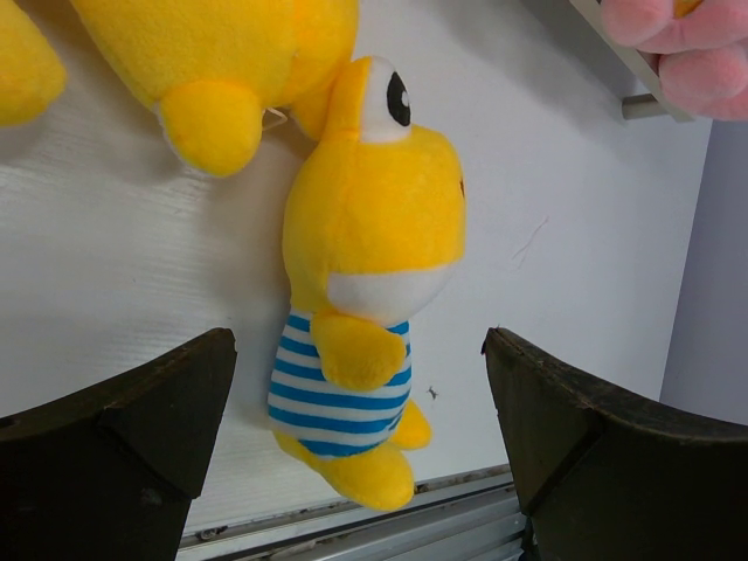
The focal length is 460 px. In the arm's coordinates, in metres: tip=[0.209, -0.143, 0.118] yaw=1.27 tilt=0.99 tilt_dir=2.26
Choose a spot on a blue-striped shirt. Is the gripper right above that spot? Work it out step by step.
Blue-striped shirt: pixel (336, 421)
Where the gripper would land: (224, 299)
Gap right in the picture: about 0.025 m
Gap up in the picture: about -0.053 m
Picture right, in the arm's axes = (cos(yaw), sin(yaw)) = (cos(1.27), sin(1.27)) = (0.296, 0.955)
Picture up, in the arm's axes = (-sin(yaw), cos(yaw)) = (-0.955, 0.296)
Move = gap right * picture right + gap up * picture up = 0.025 * (0.296, 0.955) + (-0.053) * (-0.955, 0.296) = (0.058, 0.008) m
New position = tip + move = (0.209, -0.143) + (0.058, 0.008) = (0.267, -0.135) m
Distance to move = sqrt(0.058^2 + 0.008^2) = 0.059 m
Lined up (within 0.02 m)? 0.059 >= 0.02, so no
